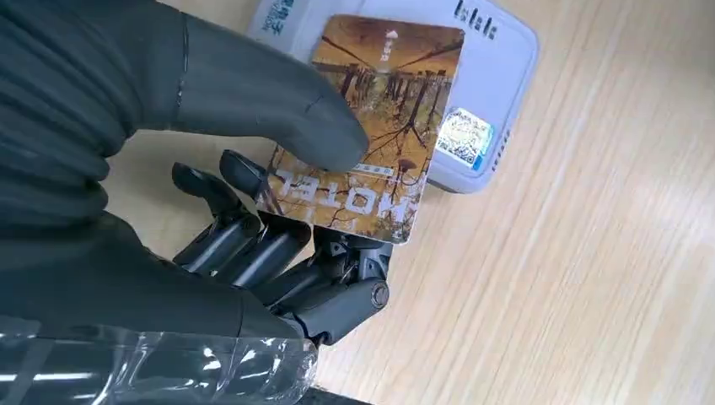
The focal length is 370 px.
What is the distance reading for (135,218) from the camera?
0.180 meters

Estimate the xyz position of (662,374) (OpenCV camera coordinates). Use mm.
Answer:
(209, 116, 248)

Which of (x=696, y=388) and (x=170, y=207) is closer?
(x=170, y=207)

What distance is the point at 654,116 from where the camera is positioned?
0.231 metres

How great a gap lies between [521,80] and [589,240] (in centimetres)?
11.6

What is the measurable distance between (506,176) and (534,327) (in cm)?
9.2

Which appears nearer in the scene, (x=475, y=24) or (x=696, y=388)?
(x=475, y=24)

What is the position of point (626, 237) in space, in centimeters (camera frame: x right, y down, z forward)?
(17.2, 2.1, 23.1)

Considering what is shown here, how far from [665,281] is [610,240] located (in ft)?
0.190

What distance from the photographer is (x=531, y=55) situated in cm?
17.3

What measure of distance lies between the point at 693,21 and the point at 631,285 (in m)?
0.175

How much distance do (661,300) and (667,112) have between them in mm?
125

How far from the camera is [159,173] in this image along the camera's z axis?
182 mm

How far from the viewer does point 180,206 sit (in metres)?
0.185

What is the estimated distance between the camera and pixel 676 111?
236 millimetres

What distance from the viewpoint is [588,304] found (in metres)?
0.226

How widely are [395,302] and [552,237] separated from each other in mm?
104

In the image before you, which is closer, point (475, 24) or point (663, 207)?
point (475, 24)

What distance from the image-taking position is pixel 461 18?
16.1cm

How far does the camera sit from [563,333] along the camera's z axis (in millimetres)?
222

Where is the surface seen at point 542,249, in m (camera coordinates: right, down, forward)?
(0.109, 0.026, 0.214)
